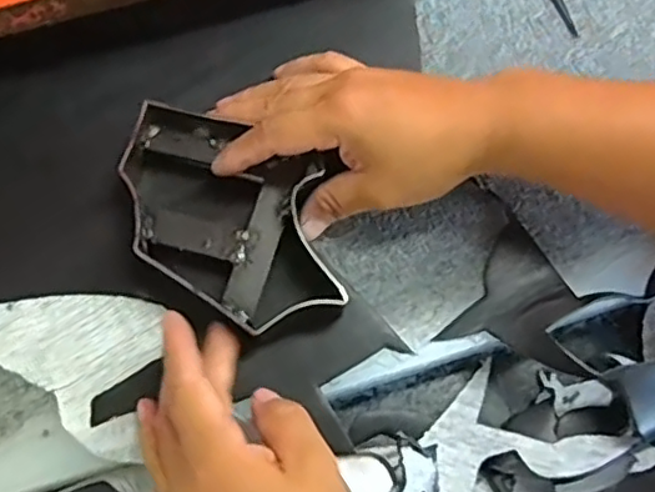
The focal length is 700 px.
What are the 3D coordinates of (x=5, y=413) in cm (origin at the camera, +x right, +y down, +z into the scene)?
(-16.9, 8.8, 37.0)

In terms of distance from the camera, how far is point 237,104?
0.397m

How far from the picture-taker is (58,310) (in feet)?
1.263

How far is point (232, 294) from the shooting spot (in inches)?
14.68

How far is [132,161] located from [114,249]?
52mm

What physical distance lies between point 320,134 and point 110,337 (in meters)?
0.158

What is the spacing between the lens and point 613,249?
1.320 feet

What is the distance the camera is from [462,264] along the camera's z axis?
1.312ft

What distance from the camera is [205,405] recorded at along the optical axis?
308 millimetres

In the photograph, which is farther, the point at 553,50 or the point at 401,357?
the point at 553,50

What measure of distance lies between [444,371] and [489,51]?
0.658 ft

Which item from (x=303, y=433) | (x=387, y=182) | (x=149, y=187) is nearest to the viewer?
(x=303, y=433)

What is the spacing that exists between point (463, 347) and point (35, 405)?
0.757 ft

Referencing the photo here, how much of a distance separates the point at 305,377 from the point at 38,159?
0.656 ft

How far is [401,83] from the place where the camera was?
0.354 m

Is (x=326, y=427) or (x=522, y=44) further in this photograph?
(x=522, y=44)

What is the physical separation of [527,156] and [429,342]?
11.4 centimetres

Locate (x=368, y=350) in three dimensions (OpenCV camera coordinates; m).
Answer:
(0.022, 0.057, 0.383)

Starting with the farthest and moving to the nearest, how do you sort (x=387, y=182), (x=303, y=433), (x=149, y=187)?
(x=149, y=187)
(x=387, y=182)
(x=303, y=433)

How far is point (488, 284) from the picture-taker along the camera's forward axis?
39.7 cm

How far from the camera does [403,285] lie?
39.7 centimetres

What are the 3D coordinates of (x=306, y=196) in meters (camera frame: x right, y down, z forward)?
(-0.012, -0.027, 0.383)
